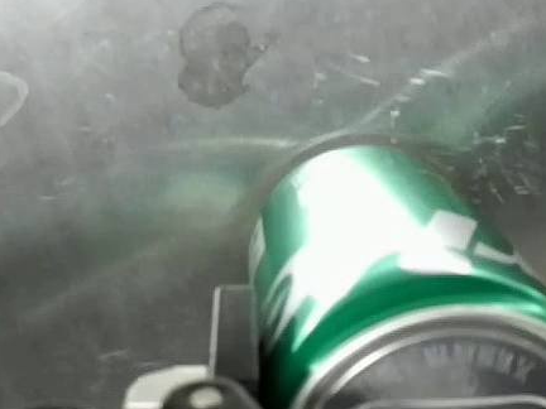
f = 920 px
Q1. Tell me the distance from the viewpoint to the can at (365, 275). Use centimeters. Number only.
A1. 14

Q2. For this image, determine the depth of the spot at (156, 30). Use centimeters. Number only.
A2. 22

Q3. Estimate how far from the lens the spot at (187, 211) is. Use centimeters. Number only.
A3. 23

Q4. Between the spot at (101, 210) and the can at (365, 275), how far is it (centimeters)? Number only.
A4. 10

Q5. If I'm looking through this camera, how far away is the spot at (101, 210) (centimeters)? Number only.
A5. 23

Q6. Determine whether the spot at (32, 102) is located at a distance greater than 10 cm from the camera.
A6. yes

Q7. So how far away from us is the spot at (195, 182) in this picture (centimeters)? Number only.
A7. 23

